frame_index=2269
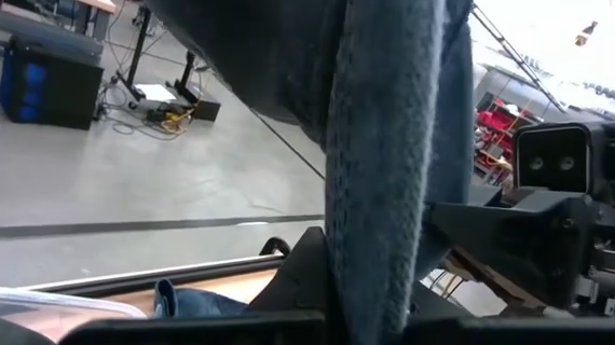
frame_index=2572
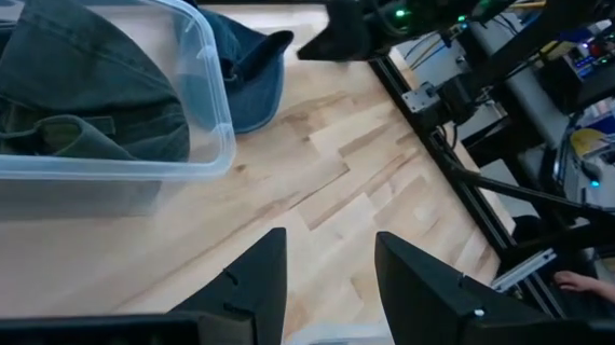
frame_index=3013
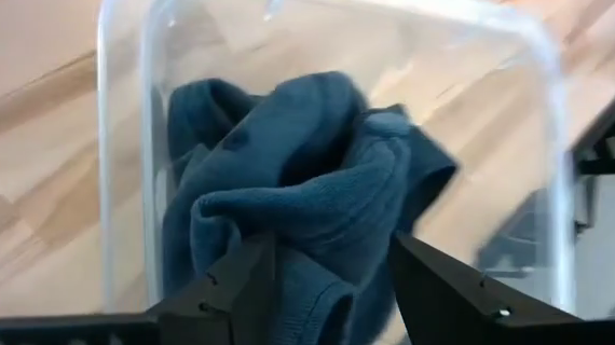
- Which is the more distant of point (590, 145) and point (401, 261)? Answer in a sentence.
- Comparing point (401, 261) and point (590, 145), the more distant object is point (590, 145).
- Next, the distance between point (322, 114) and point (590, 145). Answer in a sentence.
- The distance of point (322, 114) from point (590, 145) is about 0.44 m.
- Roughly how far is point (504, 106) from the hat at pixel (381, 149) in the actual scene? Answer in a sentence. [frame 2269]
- The estimated distance from the hat at pixel (381, 149) to point (504, 106) is 4.77 m.
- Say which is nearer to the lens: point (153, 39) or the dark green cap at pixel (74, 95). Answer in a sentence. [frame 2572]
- Between point (153, 39) and the dark green cap at pixel (74, 95), the one closer to the camera is the dark green cap at pixel (74, 95).
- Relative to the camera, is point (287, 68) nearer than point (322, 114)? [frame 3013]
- No.
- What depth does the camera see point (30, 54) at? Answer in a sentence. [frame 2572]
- From where the picture was taken, point (30, 54) is about 0.27 m away.
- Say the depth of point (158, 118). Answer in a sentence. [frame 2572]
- Point (158, 118) lies at roughly 0.32 m from the camera.
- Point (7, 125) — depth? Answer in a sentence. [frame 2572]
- Point (7, 125) has a depth from the camera of 0.28 m.
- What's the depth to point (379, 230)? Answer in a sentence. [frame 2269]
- The z-distance from the camera to point (379, 230) is 0.07 m.
